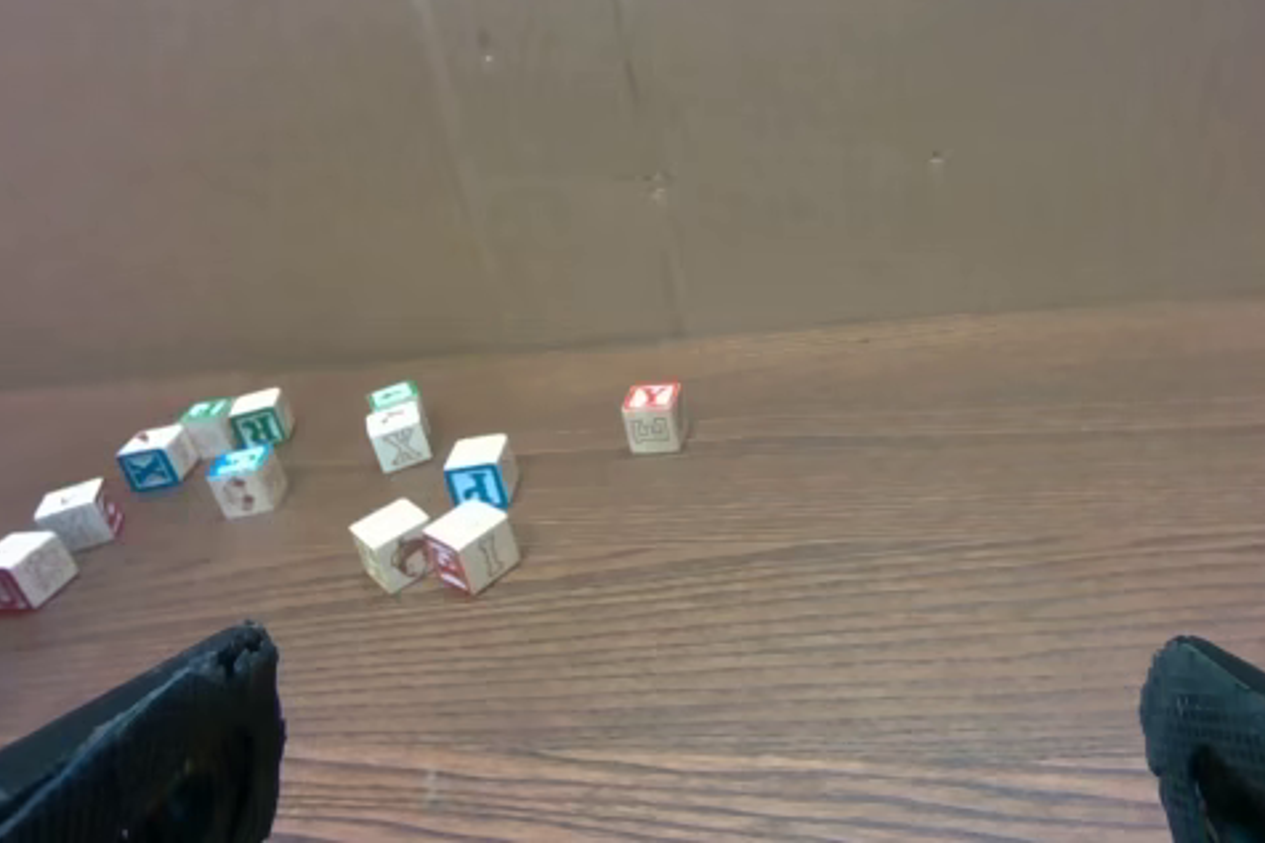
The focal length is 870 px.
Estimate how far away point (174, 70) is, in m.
0.647
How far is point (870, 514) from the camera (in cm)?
42.5
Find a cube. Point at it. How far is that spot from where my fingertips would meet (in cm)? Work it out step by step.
Where the fingertips would meet: at (732, 676), depth ≈ 9.5 cm
Cube: at (17, 575), depth ≈ 45.2 cm
Forward = object depth − fingertip depth = 45.2 − 9.5 = 35.7 cm
Right of the fingertips ≈ -37.9 cm
Down from the fingertips ≈ 8.0 cm
Straight-line distance = √(forward² + right² + down²) = √(35.7² + (-37.9)² + 8.0²) = 52.7 cm
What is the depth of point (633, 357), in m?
0.640
